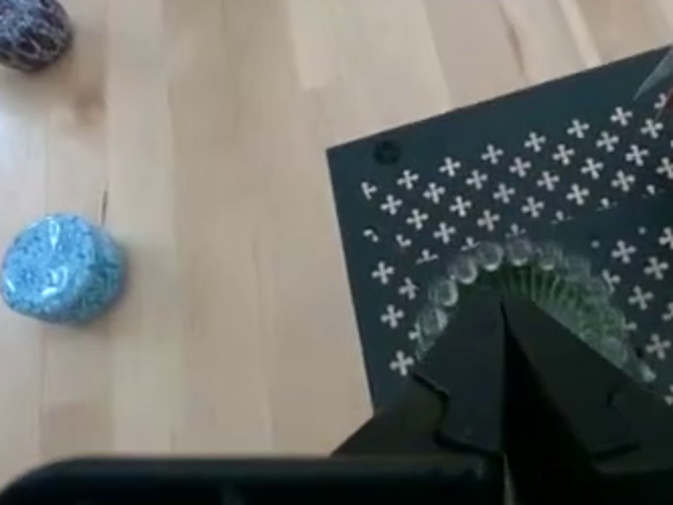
As the crow flies, the surface at (169, 155) to the surface at (459, 234) is 28.2 centimetres.
A straight line from the surface at (596, 199) to the surface at (554, 179) would be 1.6 centimetres long.
Between the surface at (169, 155) and the surface at (554, 179), the one closer to the camera is the surface at (554, 179).
From the camera, the surface at (136, 252) is more distant than the surface at (596, 199) by 22.5 centimetres.
Measured in 3D, the distance from the surface at (136, 252) to the surface at (556, 374) is 39.4 centimetres.
The range from the camera to the surface at (19, 7) is 48.9 centimetres.
Looking through the camera, the surface at (459, 234) is about 22.6 centimetres away.
The scene depth at the surface at (556, 374) is 7.4 centimetres.
